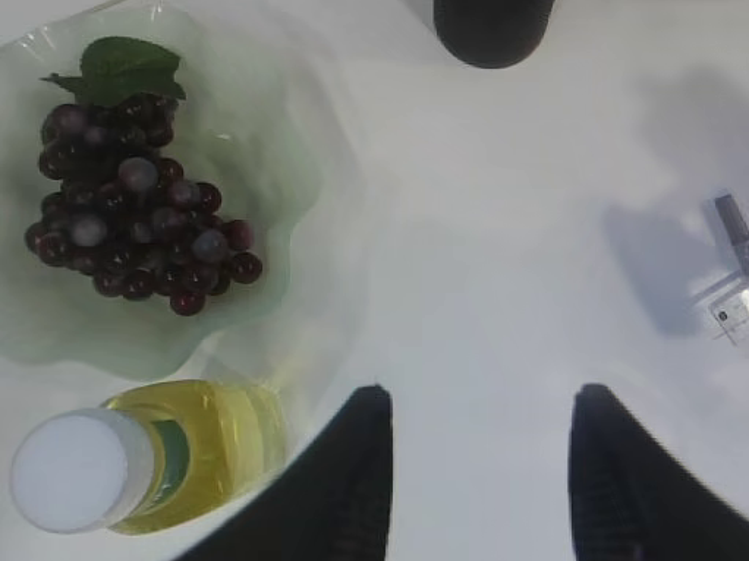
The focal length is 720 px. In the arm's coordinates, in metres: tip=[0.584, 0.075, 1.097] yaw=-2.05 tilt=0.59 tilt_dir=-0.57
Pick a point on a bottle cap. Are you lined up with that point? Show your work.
Bottle cap: at (85, 463)
Where the gripper would land: (442, 411)
Gap right in the image ~ -0.121 m
Gap up in the image ~ -0.016 m
Image right, in the arm's axes = (cos(yaw), sin(yaw)) = (cos(-2.05), sin(-2.05)) = (-0.461, -0.887)
Image up, in the arm's axes = (-sin(yaw), cos(yaw)) = (0.887, -0.461)
Move = gap right * image right + gap up * image up = -0.121 * (-0.461, -0.887) + (-0.016) * (0.887, -0.461) = (0.042, 0.115) m
Target = tip + move = (0.584, 0.075) + (0.042, 0.115) = (0.626, 0.190) m
Length of the move = sqrt(0.042**2 + 0.115**2) = 0.122 m
Lined up (within 0.02 m)? 0.122 >= 0.02, so no
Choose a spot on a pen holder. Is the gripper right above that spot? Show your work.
Pen holder: at (490, 21)
Where the gripper would land: (442, 411)
Gap right in the image ~ 0.023 m
Gap up in the image ~ 0.233 m
Image right, in the arm's axes = (cos(yaw), sin(yaw)) = (cos(-2.05), sin(-2.05)) = (-0.461, -0.887)
Image up, in the arm's axes = (-sin(yaw), cos(yaw)) = (0.887, -0.461)
Move = gap right * image right + gap up * image up = 0.023 * (-0.461, -0.887) + 0.233 * (0.887, -0.461) = (0.196, -0.128) m
Target = tip + move = (0.584, 0.075) + (0.196, -0.128) = (0.780, -0.053) m
Length of the move = sqrt(0.196**2 + (-0.128)**2) = 0.234 m
Lined up (within 0.02 m)? 0.234 >= 0.02, so no
